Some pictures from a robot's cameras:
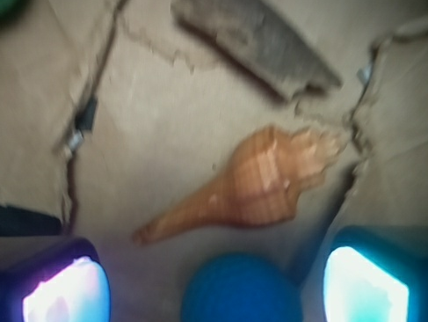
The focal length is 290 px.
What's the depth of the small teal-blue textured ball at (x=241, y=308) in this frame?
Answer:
3.5 in
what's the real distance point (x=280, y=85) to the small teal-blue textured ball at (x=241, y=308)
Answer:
2.9 in
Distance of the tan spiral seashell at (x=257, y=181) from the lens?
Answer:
3.6 in
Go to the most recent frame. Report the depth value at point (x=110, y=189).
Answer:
4.5 in
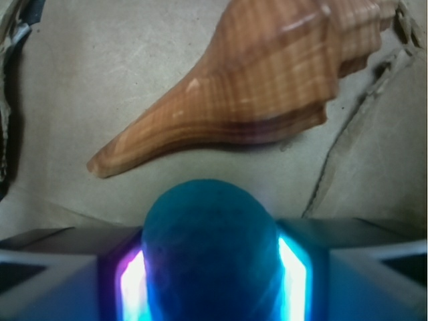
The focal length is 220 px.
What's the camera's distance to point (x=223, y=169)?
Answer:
2.5 in
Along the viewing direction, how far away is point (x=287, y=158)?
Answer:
2.5 in
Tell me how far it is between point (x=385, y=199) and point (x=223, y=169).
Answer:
1.9 in
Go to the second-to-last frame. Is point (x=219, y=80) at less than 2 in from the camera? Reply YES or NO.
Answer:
NO
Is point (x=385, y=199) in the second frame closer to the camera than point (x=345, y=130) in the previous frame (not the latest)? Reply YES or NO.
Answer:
YES
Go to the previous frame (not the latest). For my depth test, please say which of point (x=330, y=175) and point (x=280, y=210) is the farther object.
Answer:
point (x=330, y=175)
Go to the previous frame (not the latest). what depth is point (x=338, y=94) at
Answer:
4.4 in
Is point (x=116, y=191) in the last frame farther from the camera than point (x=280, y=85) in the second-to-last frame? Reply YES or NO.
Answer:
NO
